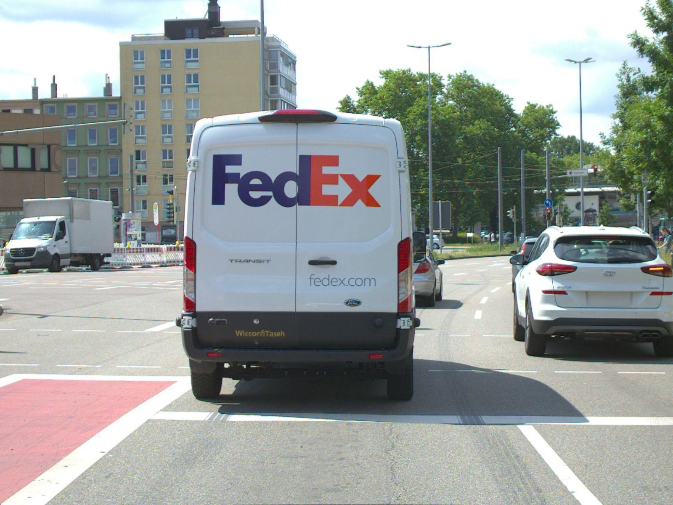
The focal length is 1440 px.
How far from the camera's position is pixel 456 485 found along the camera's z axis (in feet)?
28.8

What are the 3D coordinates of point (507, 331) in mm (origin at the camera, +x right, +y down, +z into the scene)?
(2709, 1239, 22806)

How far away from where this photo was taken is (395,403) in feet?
38.3

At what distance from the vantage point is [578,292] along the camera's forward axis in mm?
17262

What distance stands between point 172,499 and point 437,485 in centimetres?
161

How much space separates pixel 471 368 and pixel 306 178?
5337mm

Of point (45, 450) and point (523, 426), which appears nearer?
point (45, 450)

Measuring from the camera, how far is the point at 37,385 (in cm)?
1411

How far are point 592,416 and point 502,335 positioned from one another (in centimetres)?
968

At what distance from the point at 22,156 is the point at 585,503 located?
217 feet

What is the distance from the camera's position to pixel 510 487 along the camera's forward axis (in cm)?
872

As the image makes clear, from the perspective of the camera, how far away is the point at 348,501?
320 inches

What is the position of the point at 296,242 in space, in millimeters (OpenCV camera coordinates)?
(-326, -81, 11761)

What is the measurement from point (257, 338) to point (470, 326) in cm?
1251

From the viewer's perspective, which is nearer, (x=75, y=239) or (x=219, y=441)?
(x=219, y=441)

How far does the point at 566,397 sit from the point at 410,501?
18.2 feet

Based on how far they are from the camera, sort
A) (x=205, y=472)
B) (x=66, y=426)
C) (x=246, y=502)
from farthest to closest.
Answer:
(x=66, y=426)
(x=205, y=472)
(x=246, y=502)

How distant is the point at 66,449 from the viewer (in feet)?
33.0

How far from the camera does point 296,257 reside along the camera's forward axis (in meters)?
11.7

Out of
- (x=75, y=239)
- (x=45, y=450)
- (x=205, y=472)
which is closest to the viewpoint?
(x=205, y=472)

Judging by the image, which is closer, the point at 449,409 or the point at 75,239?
the point at 449,409

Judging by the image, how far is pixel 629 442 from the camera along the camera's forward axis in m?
10.6

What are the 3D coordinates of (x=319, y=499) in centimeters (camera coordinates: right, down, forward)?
(-10, 139, 819)
